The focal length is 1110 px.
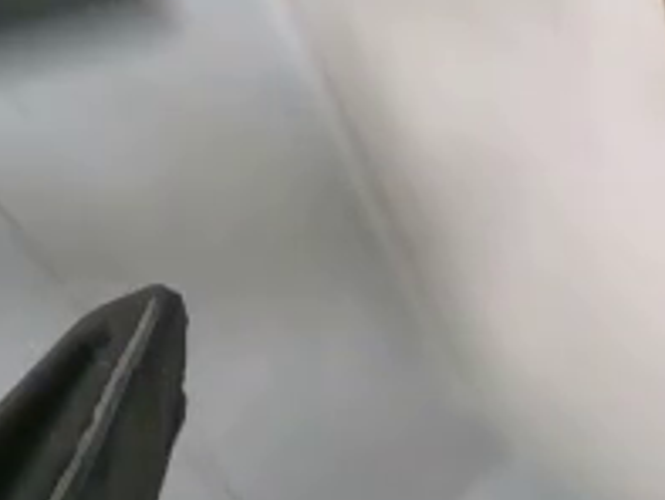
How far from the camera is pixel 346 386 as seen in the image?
2.841 feet

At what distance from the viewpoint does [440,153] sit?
2.051 ft

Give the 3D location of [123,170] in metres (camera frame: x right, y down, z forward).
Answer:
(-0.120, -0.045, 0.696)

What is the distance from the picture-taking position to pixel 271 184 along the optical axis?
750mm

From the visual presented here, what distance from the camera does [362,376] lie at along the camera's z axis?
34.14 inches

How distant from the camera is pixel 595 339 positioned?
0.631 meters

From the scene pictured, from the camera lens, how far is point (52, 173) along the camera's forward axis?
0.677m

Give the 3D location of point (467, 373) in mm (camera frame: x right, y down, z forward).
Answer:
(111, 100, 894)

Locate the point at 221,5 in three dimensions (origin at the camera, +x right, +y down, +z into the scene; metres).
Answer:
(-0.061, -0.141, 0.682)

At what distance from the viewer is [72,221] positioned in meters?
0.694

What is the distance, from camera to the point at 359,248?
2.638 feet

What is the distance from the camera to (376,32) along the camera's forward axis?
0.593 meters

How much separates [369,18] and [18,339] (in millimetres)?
299
